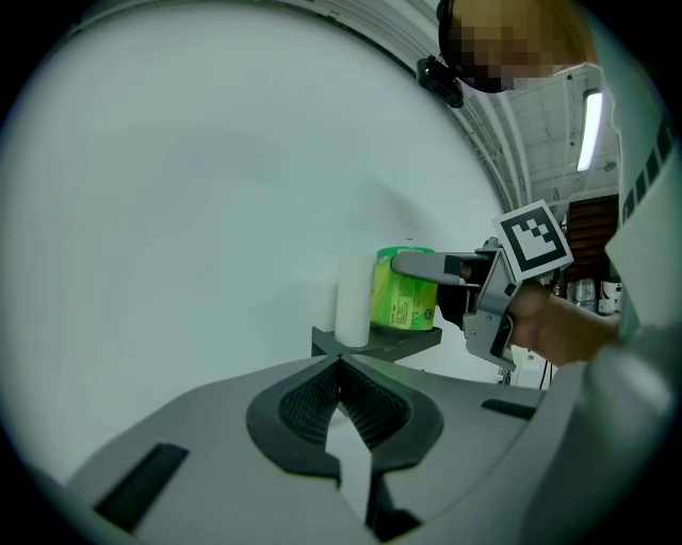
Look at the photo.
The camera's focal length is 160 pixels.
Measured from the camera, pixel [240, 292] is 16.1 cm away.
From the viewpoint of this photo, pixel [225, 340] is 14.8 cm away.
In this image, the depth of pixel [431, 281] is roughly 16.0 cm.
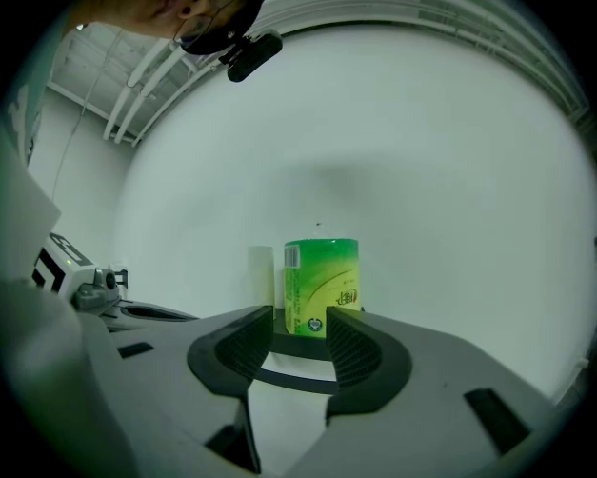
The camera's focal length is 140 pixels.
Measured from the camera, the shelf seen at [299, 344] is 12.0 cm away.
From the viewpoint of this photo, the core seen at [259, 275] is 17.2 cm away.
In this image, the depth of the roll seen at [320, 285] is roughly 12.4 cm.
